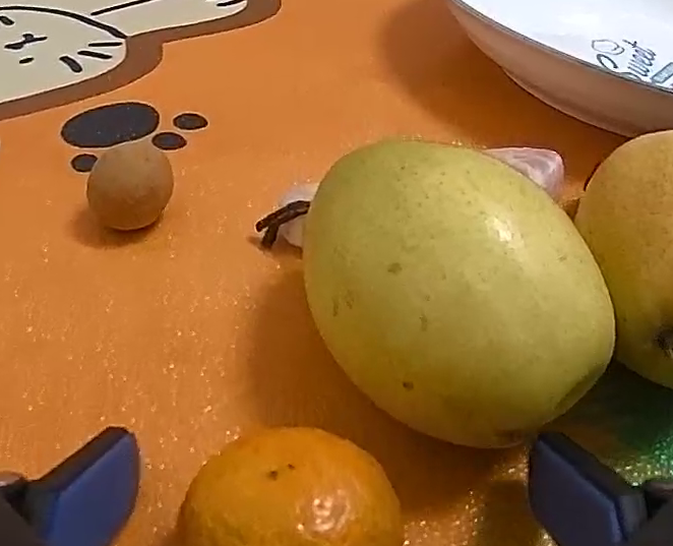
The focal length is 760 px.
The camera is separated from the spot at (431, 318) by 14 centimeters.
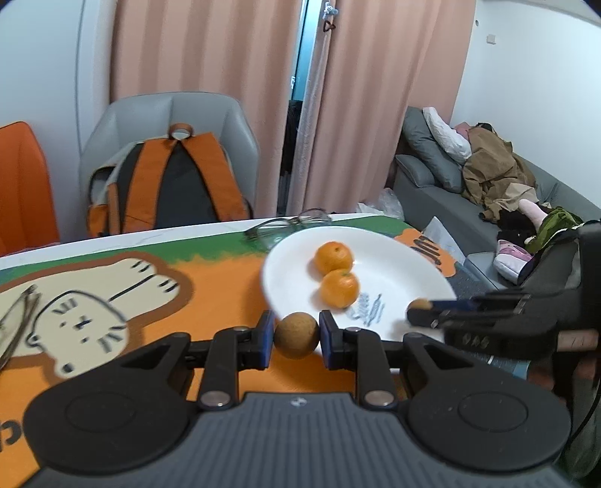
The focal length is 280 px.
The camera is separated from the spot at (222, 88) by 116 centimeters.
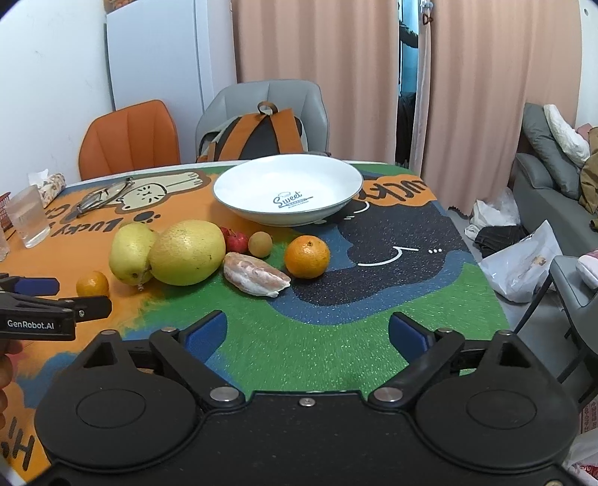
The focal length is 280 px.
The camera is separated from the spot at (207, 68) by 94 centimeters.
